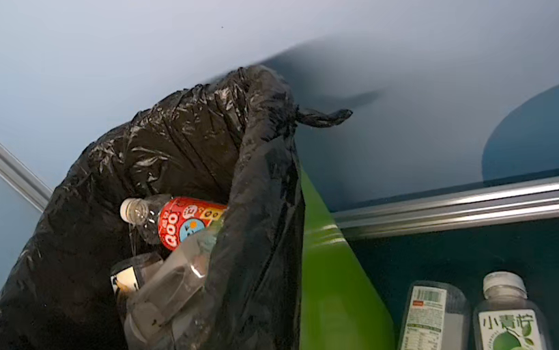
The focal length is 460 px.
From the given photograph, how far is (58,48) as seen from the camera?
60.8 centimetres

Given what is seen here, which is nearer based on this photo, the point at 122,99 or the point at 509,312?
the point at 509,312

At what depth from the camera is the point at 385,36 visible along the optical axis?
1.689ft

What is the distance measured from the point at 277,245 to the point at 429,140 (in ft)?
1.08

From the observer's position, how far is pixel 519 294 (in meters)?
0.57

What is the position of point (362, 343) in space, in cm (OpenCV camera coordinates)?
(8.3, 16.7, 53.2)

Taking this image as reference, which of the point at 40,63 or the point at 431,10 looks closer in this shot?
the point at 431,10

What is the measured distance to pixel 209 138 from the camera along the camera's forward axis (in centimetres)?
51.7

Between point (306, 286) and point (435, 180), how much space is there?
0.31 meters

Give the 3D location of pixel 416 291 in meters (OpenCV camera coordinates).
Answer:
(0.154, 0.126, 0.593)

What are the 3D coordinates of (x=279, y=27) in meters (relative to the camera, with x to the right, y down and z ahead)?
(-0.004, -0.159, 0.525)

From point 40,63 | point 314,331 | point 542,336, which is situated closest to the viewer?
point 314,331

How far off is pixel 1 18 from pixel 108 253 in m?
0.35

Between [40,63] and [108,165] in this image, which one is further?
[40,63]

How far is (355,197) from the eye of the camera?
2.360 ft

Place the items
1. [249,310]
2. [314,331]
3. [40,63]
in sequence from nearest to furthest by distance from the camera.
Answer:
[249,310]
[314,331]
[40,63]

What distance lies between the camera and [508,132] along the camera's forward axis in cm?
58.1

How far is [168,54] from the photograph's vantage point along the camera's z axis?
58.1 centimetres

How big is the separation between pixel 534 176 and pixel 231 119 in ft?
1.25

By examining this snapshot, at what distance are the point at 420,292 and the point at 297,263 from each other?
24.8 centimetres

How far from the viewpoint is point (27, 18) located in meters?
0.58

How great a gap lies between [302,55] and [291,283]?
0.884ft

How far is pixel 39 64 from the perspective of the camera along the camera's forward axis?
639 mm
